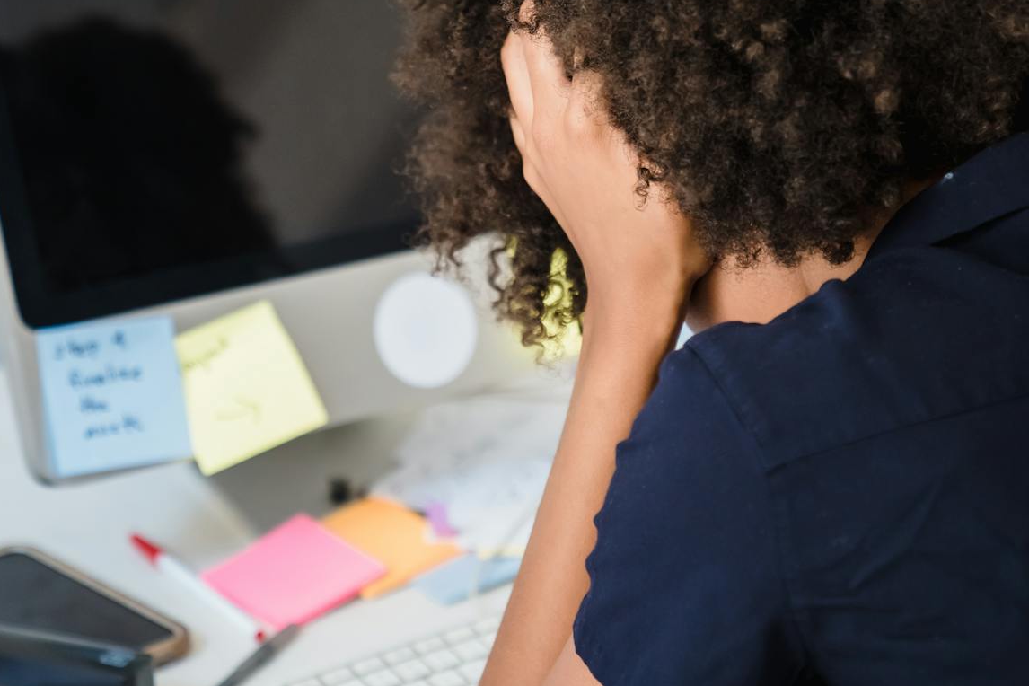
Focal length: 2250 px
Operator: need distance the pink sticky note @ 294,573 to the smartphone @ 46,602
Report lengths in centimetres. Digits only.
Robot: 12.7
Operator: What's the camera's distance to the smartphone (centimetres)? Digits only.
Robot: 114.4
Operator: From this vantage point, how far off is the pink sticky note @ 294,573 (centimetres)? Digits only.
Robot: 116.8
